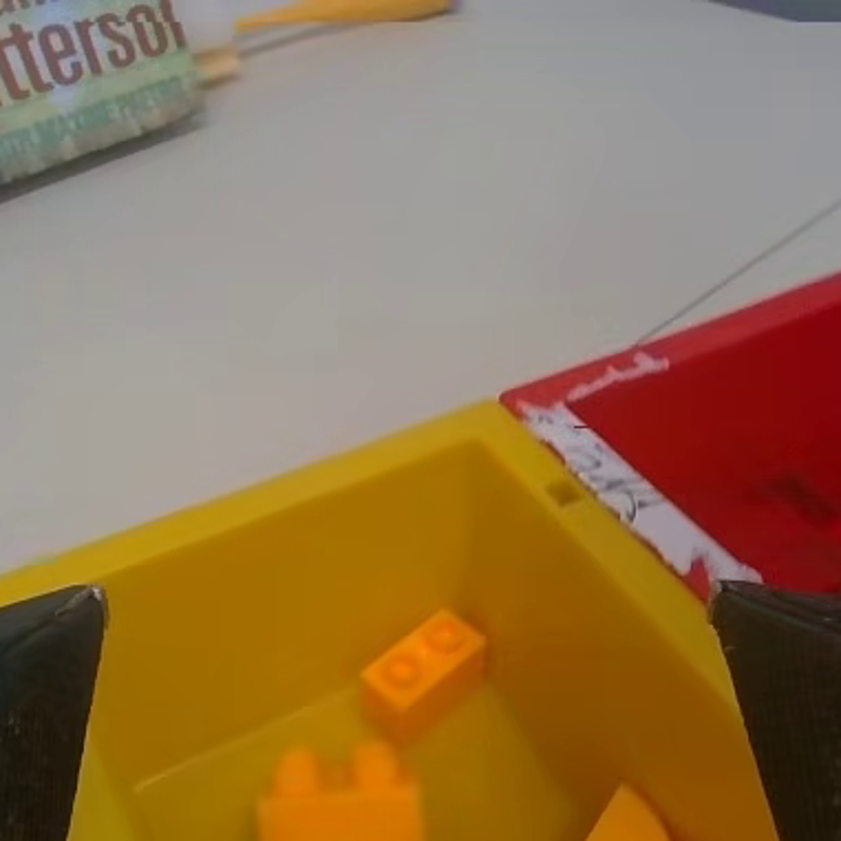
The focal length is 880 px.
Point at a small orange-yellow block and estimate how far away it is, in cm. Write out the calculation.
Location: (427, 665)
Edges: (373, 717), (478, 629)
Span in pixels = sqrt((478 - 373)^2 + (717 - 629)^2) = 137 px
True span: about 3.3 cm
Distance from the camera = focal length * true span / span in pixels = 880 * 3.3 / 137 = 21.2 cm
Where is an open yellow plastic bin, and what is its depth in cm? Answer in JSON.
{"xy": [561, 577], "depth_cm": 17.5}
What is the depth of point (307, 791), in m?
0.167
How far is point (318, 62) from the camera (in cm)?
56.6
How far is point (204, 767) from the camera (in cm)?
21.2
